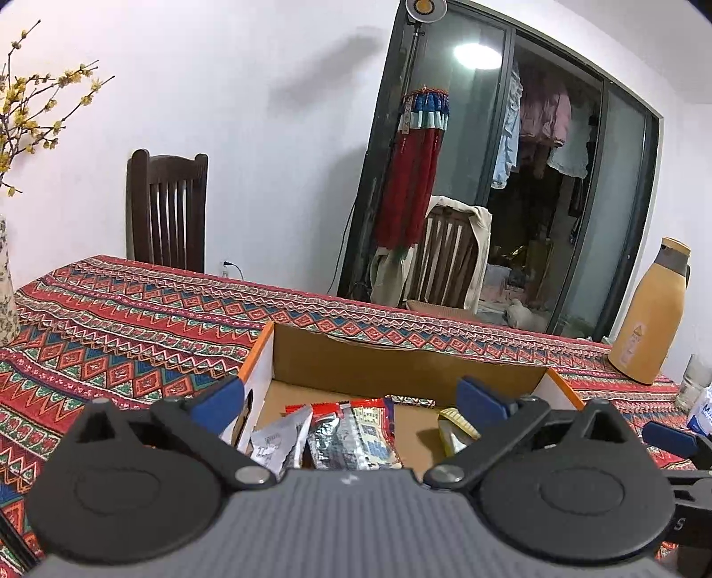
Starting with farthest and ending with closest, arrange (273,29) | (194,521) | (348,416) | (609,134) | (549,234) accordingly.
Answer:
(549,234) > (609,134) > (273,29) > (348,416) > (194,521)

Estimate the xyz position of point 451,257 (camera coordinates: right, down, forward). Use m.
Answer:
(0.490, -0.193, 1.582)

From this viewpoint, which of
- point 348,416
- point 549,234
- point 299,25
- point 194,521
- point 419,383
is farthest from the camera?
point 549,234

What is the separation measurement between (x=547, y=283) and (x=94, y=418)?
3956 millimetres

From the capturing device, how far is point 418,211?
1413mm

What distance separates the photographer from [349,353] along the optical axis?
0.331 metres

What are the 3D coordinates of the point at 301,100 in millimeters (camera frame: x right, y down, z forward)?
(-267, -1064, 1568)

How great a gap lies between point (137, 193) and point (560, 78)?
9.783ft

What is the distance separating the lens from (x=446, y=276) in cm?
161.3

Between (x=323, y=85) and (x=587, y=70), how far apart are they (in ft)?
6.483

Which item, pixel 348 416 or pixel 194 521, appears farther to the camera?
pixel 348 416

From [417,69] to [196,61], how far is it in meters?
1.418

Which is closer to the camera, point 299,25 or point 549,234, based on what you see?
point 299,25

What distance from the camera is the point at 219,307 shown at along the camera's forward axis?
472mm

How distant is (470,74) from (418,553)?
229.6cm

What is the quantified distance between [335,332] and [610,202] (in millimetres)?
2540

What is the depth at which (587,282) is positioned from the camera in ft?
6.922

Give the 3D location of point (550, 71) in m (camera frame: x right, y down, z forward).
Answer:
(1.613, -1.822, 1.870)

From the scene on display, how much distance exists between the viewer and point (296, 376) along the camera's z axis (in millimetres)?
340

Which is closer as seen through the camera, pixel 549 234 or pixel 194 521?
pixel 194 521

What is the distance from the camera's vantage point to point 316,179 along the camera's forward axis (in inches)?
68.58

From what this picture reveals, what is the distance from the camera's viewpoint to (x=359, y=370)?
0.338 metres

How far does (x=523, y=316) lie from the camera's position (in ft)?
9.093
